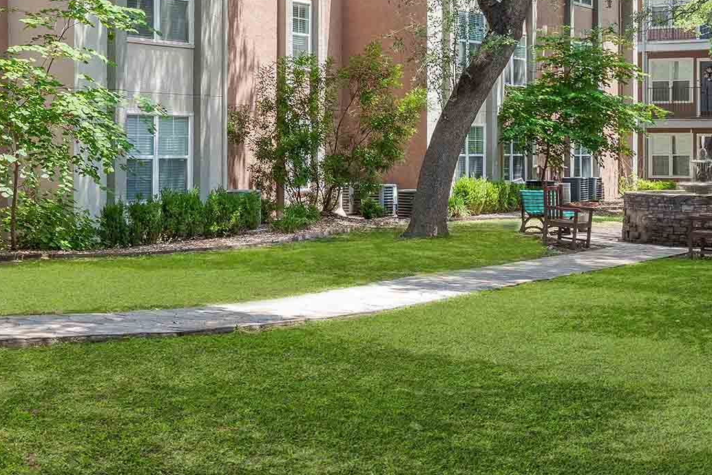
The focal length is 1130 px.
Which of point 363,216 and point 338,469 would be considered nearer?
point 338,469

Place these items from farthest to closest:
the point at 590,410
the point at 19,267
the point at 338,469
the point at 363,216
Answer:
the point at 363,216, the point at 19,267, the point at 590,410, the point at 338,469

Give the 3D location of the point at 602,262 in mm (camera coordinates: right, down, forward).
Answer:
(3865, 373, 17890)

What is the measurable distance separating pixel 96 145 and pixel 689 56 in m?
38.1

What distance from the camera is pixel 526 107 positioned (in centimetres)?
2891

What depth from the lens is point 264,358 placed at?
9427 mm

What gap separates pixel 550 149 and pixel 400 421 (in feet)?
79.1

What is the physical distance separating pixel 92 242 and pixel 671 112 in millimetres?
36384

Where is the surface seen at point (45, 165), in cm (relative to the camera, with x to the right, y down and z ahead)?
(-488, -114, 1767)

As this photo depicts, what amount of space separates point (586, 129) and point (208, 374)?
70.3 ft

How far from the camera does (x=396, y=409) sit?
7.66 m

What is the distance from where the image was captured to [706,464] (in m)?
6.34

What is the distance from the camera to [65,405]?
301 inches

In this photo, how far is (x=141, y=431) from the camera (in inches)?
274

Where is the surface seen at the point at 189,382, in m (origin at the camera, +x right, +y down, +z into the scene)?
(-1.21, 1.05, 8.39)

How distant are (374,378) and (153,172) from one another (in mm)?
13904

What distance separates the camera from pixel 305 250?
1916cm

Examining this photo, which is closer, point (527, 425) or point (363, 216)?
point (527, 425)

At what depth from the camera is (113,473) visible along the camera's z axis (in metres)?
6.08

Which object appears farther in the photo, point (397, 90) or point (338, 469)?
point (397, 90)

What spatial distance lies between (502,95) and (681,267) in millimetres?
15950

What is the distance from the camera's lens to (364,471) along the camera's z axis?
243 inches

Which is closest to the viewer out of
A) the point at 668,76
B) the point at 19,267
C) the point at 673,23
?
the point at 19,267
